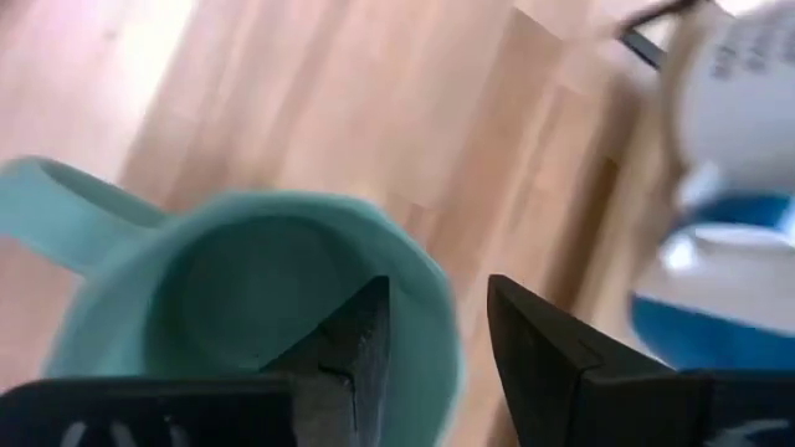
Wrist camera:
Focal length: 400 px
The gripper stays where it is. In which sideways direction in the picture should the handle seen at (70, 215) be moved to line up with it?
right
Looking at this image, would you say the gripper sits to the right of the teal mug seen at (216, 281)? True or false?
True.
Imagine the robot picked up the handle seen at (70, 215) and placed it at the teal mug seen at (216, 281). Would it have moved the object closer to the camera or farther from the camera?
farther
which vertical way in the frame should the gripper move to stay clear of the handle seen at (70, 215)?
down
